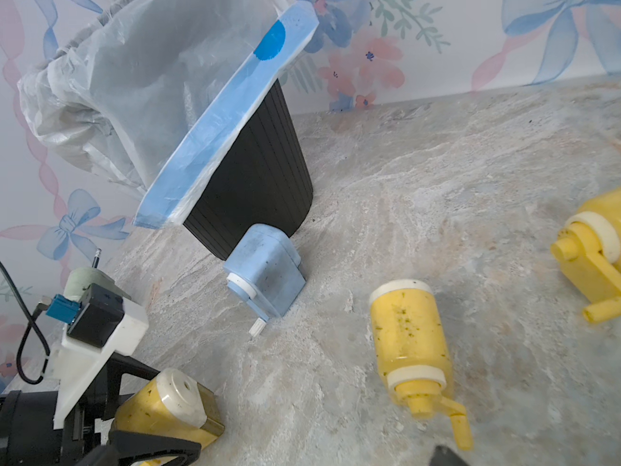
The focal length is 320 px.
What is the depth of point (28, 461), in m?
0.226
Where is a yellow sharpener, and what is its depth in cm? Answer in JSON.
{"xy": [172, 407], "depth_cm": 27.5}
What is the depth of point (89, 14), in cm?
60.4
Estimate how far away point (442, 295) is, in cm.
30.3
